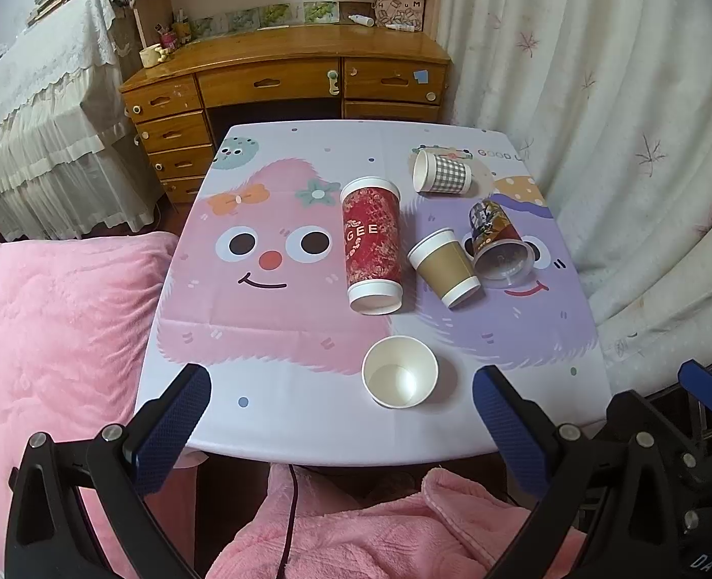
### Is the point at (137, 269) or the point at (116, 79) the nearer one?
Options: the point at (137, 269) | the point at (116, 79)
the point at (137, 269)

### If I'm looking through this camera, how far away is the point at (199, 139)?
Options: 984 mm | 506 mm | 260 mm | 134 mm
984 mm

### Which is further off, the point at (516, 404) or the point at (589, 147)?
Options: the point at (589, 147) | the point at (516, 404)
the point at (589, 147)

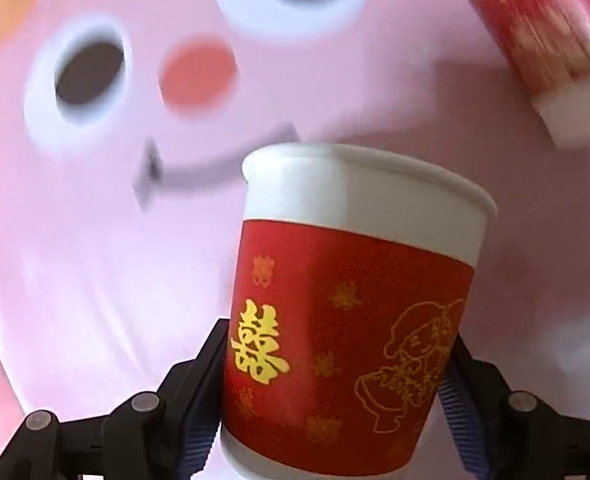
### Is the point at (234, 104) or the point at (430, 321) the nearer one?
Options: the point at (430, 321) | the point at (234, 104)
the point at (430, 321)

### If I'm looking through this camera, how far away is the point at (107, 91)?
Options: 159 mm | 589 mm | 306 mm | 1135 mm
159 mm

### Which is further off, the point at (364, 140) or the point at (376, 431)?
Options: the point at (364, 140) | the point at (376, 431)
the point at (364, 140)

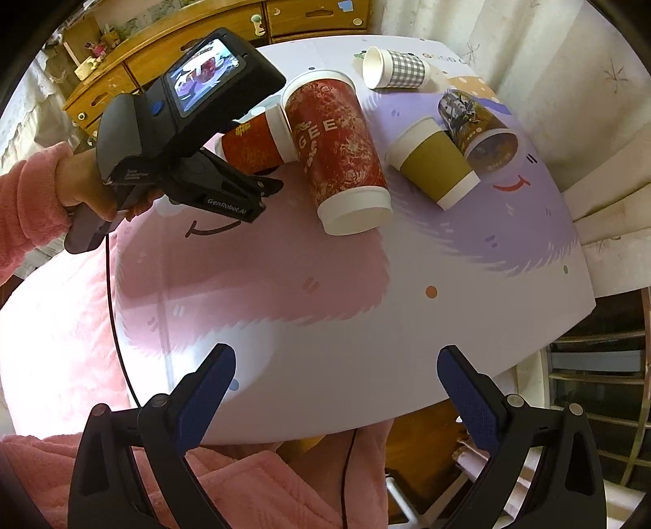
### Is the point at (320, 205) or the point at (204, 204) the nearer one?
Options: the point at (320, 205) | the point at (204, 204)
the point at (204, 204)

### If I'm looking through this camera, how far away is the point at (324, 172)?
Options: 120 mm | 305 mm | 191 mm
191 mm

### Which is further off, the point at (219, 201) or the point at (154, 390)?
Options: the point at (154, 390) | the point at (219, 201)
the point at (154, 390)

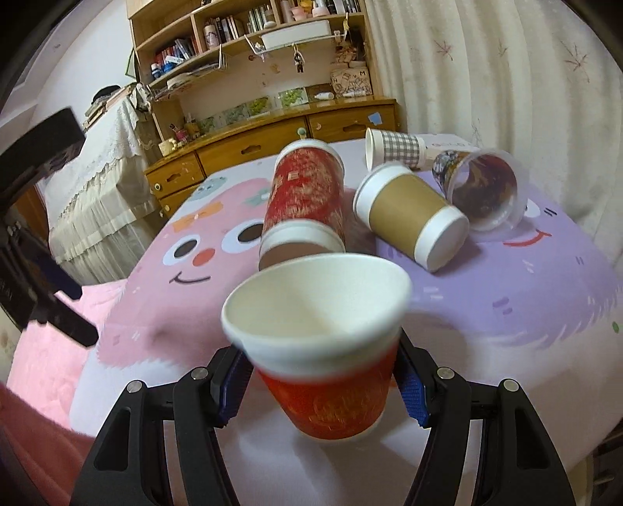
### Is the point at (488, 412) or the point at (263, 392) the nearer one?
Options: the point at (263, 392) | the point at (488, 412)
the point at (488, 412)

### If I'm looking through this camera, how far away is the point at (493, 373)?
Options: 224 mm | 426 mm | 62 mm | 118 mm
118 mm

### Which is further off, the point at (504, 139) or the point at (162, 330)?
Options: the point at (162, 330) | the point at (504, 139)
the point at (504, 139)

